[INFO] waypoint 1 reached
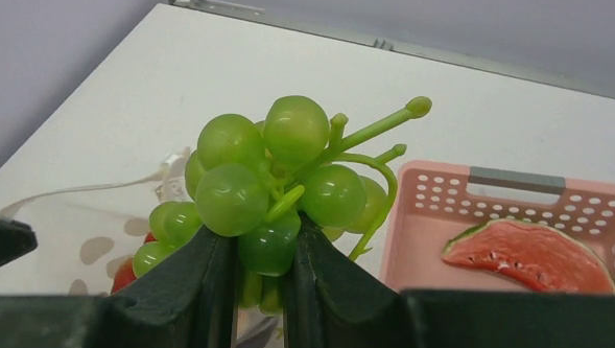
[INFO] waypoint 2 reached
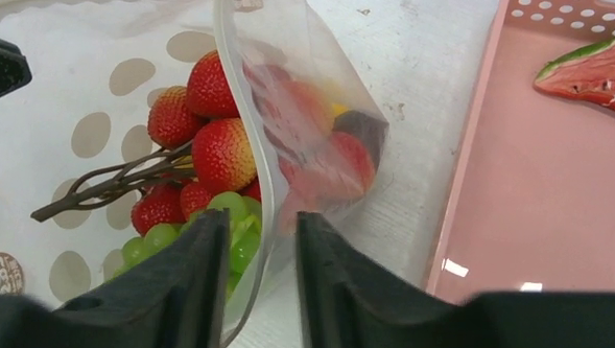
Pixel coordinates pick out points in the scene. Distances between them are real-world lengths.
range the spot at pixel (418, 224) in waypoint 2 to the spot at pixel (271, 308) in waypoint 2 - 13.3 cm
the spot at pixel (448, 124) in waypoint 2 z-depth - 37.7 cm
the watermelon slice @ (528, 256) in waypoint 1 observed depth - 43.3 cm
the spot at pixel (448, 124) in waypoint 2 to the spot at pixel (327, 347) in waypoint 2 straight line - 32.7 cm
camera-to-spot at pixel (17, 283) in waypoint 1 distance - 51.3 cm
